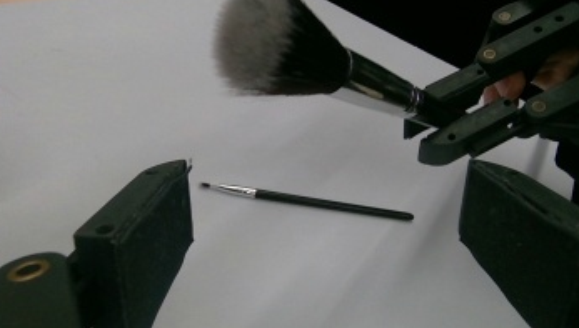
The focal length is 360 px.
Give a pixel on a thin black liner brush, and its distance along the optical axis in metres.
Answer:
(307, 202), 0.245 metres

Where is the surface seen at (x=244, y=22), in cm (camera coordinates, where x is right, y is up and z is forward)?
(-0.9, 3.0, 7.5)

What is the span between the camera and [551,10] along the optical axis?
16.5 cm

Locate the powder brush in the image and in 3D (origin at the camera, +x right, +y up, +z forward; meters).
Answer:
(286, 39), at (-0.001, 0.026, 0.075)

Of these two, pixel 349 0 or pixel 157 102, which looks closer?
pixel 157 102

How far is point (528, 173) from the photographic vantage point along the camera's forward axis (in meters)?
0.34

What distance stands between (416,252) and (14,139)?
269 millimetres

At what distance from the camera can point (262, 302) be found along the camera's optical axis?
191 millimetres

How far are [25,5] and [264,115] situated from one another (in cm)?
25.4

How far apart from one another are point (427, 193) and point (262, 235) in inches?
5.58

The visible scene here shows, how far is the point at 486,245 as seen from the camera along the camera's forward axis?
87mm

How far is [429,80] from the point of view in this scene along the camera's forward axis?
1.411 ft

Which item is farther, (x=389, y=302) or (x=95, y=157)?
(x=95, y=157)

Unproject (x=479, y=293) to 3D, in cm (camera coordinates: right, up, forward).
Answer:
(12.0, -8.2, 22.8)

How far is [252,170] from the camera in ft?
0.84

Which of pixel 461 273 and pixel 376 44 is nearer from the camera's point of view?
pixel 461 273

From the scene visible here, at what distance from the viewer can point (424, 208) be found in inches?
10.69

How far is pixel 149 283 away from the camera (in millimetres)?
75

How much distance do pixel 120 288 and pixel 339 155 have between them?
0.786 feet
